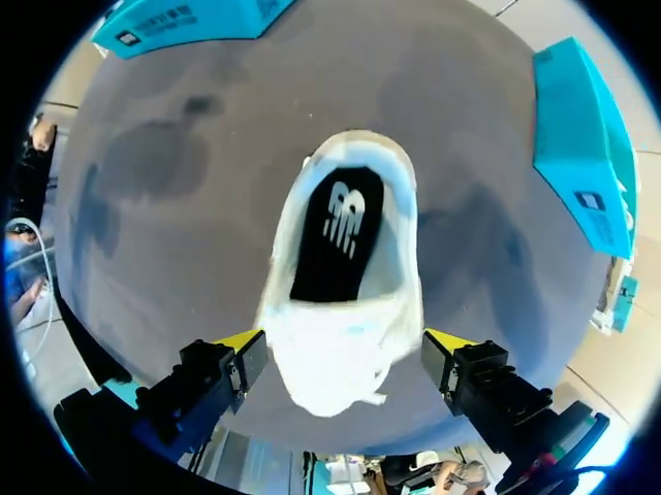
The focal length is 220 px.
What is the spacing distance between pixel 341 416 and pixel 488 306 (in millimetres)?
281

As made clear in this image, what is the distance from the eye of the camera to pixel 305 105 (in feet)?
0.593

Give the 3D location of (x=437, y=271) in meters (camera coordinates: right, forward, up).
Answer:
(0.105, 0.233, -0.021)

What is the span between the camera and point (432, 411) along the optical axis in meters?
0.301

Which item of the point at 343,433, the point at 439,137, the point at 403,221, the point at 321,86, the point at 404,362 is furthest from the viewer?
the point at 343,433

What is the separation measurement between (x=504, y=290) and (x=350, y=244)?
0.245 meters

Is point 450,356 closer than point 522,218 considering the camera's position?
Yes

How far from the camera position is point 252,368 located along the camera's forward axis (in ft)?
0.276

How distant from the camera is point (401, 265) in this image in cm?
13.8

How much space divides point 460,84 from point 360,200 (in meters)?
0.216

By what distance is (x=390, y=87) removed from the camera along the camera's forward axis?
181 mm

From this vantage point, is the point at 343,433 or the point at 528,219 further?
the point at 343,433

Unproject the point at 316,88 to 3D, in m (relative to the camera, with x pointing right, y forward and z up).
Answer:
(-0.030, 0.177, 0.172)

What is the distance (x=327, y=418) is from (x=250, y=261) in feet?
0.913

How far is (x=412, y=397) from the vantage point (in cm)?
28.2

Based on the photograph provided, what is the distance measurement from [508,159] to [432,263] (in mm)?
181

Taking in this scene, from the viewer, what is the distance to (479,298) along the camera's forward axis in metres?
0.248

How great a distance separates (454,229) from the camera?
223mm

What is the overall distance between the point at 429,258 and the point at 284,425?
35.8 cm

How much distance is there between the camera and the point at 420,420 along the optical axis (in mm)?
304

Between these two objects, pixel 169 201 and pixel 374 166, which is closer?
pixel 374 166

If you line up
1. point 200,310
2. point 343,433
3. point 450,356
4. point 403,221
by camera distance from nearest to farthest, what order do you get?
point 450,356 → point 403,221 → point 200,310 → point 343,433

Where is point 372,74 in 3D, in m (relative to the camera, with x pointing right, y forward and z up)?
(0.030, 0.176, 0.194)
